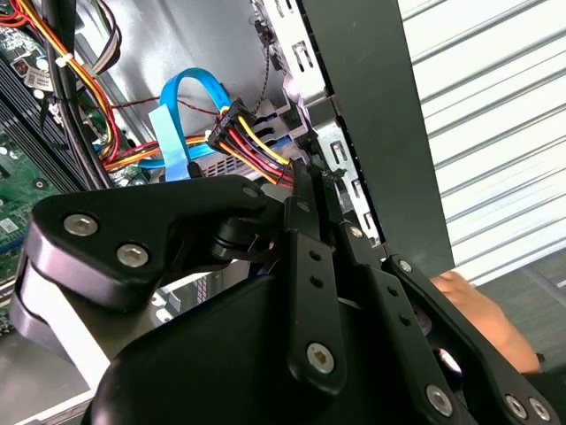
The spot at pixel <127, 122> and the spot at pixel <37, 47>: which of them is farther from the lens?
the spot at pixel <127, 122>

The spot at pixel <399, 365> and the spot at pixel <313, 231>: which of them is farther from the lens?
the spot at pixel <313, 231>

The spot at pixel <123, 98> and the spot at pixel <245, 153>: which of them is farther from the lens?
the spot at pixel <123, 98>

